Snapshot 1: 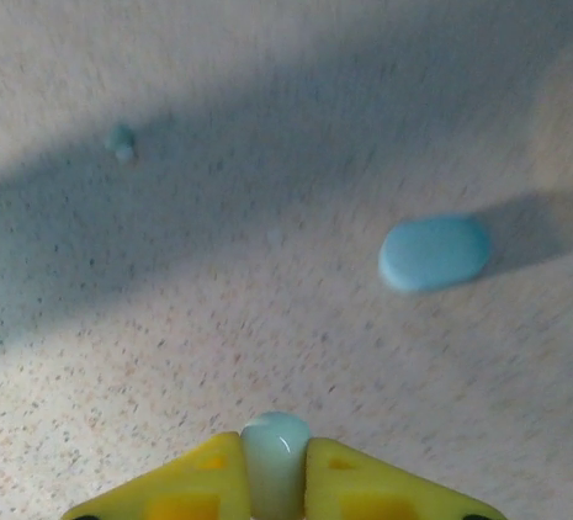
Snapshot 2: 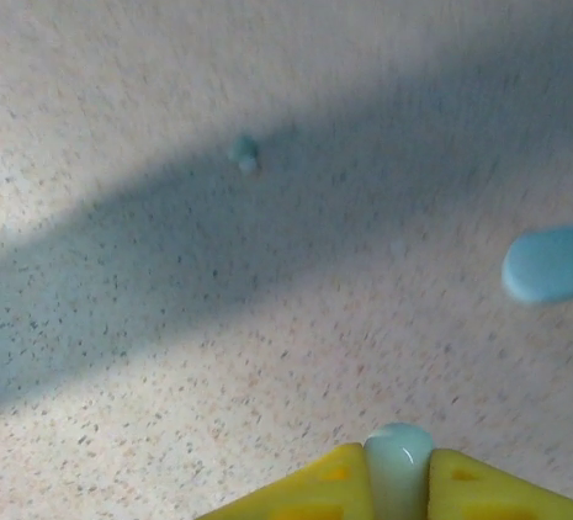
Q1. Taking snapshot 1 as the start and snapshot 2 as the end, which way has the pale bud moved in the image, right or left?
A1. Right

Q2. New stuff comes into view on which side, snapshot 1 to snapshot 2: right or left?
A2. Left

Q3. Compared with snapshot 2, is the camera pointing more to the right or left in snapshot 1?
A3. Right

